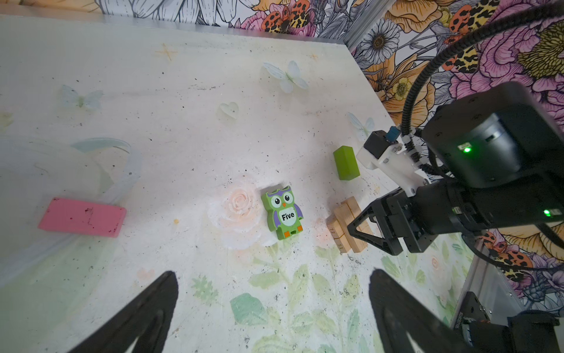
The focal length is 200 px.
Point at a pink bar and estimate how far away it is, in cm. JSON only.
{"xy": [82, 218], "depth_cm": 19.9}
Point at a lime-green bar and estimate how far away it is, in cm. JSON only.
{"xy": [345, 163], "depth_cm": 40.1}
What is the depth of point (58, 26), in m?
0.273
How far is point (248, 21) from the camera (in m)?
0.473
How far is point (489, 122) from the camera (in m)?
0.151
